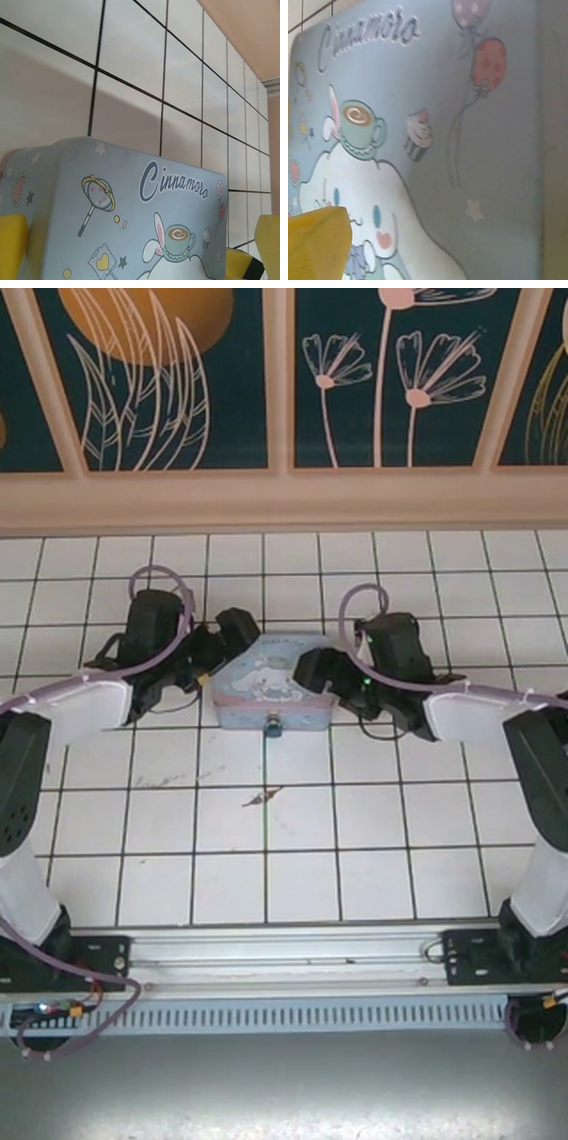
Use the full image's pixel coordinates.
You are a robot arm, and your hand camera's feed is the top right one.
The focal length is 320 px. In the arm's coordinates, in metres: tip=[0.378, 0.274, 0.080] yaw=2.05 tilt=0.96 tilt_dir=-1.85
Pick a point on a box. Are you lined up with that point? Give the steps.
Box: at (475, 117)
Where the gripper would land if it went straight down: (474, 221)
Error right in the image ≈ 0.013 m
Error up in the image ≈ 0.029 m
Image right, in the arm's axes = (cos(yaw), sin(yaw)) = (cos(2.05), sin(2.05)) = (-0.461, 0.887)
Image up, in the arm's axes = (-sin(yaw), cos(yaw)) = (-0.887, -0.461)
Move = error right × image right + error up × image up = 0.013 × (-0.461, 0.887) + 0.029 × (-0.887, -0.461) = (-0.032, -0.002) m
Goal = tip + move = (0.378, 0.274) + (-0.032, -0.002) = (0.346, 0.272) m
Length of the move = √((-0.032)² + (-0.002)²) = 0.032 m
Lined up (within 0.02 m)? 0.032 ≥ 0.02, so no
